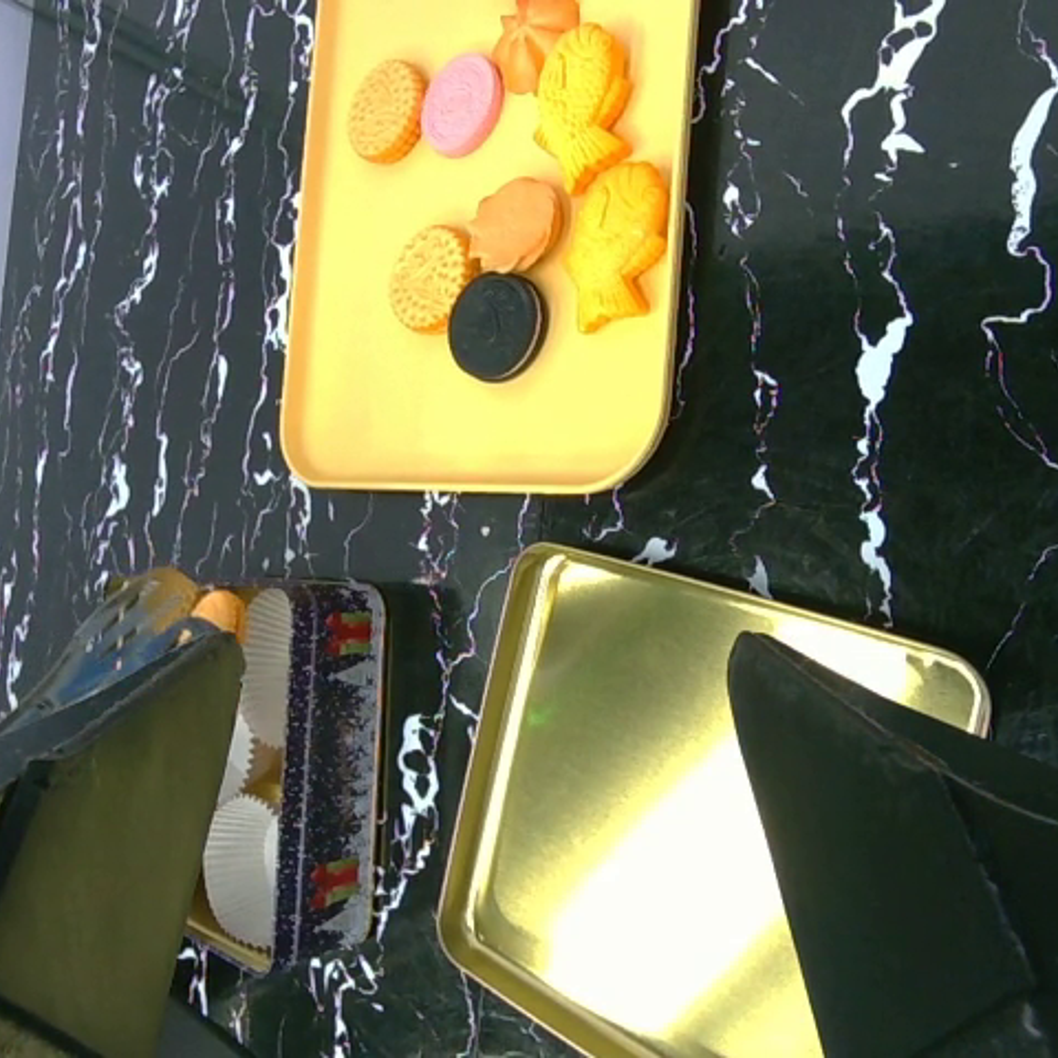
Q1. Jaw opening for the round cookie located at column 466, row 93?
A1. 4.3 cm.

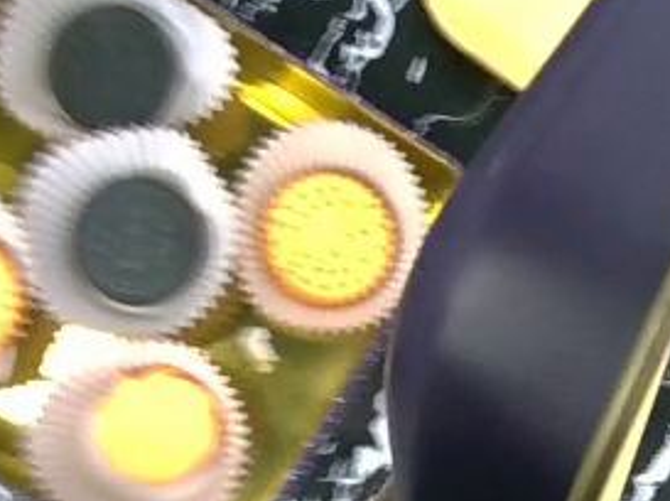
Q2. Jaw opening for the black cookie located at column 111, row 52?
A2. 4.6 cm.

